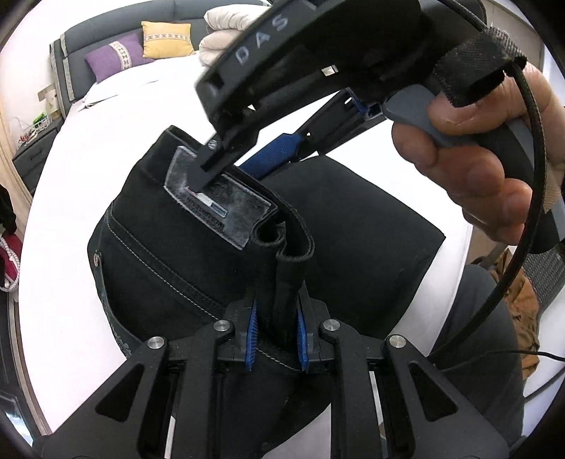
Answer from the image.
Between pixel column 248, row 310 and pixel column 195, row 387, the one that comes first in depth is pixel column 195, row 387.
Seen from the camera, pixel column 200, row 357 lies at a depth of 6 centimeters.
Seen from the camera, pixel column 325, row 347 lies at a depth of 7 centimeters.
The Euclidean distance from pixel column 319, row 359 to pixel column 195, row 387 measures 4 centimeters.
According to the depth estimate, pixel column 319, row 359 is 7 centimeters from the camera.
